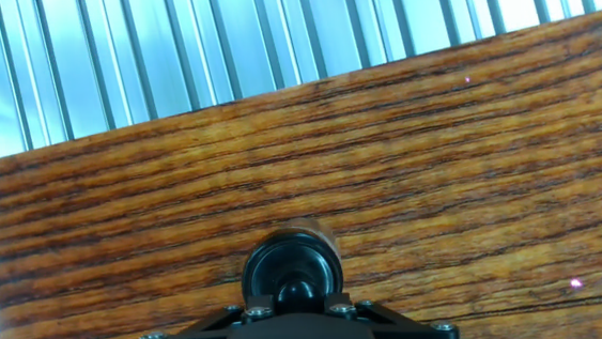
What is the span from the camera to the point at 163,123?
0.444 metres

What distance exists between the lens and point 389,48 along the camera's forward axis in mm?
436

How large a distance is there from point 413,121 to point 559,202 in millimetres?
146

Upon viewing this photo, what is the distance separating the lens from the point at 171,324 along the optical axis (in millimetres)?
438

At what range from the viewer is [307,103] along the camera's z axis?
1.436 feet

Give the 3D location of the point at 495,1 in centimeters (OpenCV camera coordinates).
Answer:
(17.2, -14.8, 43.1)

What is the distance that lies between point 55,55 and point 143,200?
15.9cm

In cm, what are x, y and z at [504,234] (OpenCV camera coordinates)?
(17.9, 5.8, 42.6)

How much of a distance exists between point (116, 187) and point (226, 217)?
0.105 metres

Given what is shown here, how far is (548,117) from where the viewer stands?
42.6 centimetres

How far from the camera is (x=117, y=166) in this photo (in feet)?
1.462

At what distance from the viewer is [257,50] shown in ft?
1.453

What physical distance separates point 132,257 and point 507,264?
33.7 cm

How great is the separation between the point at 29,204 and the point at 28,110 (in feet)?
0.286

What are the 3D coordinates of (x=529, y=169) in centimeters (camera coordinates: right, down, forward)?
(20.1, 0.0, 42.6)

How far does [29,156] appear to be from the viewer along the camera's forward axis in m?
0.450

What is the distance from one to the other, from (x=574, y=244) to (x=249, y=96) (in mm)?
316

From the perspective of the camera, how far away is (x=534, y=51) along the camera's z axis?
428 mm
